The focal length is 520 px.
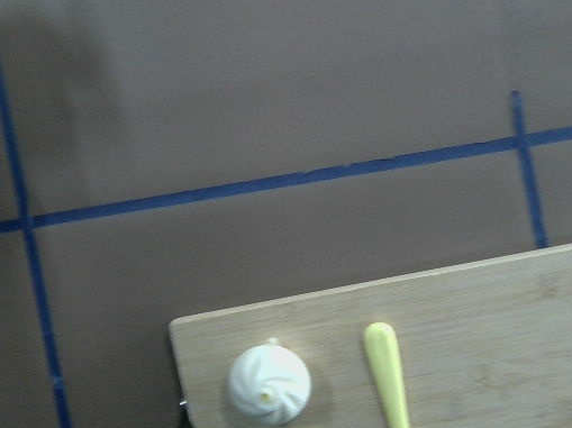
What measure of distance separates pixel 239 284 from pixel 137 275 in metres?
0.09

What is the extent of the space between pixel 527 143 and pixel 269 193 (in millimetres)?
204

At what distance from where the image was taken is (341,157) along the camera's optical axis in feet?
1.37

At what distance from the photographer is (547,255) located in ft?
1.28

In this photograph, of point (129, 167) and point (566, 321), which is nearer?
point (566, 321)

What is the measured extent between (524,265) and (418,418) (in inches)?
5.55

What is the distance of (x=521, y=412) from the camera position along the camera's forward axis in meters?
0.39

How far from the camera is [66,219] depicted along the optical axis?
43.6cm

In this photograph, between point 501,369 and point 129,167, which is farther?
point 129,167

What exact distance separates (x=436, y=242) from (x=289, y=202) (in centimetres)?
12.0

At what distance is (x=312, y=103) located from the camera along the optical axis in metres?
0.42

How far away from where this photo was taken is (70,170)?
0.44m

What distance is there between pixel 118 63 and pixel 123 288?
0.18 m

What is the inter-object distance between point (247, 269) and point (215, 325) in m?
0.05

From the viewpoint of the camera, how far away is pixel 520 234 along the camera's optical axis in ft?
1.32

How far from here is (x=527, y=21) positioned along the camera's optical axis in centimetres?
40.3

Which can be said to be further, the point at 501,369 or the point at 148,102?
the point at 148,102

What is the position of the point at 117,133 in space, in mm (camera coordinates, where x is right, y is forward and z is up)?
(-139, 433, 67)

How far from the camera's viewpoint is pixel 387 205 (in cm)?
41.3

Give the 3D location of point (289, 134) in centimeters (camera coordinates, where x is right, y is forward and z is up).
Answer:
(0.3, 42.0, 6.4)

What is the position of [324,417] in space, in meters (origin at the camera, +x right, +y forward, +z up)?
(0.030, 0.404, -0.158)
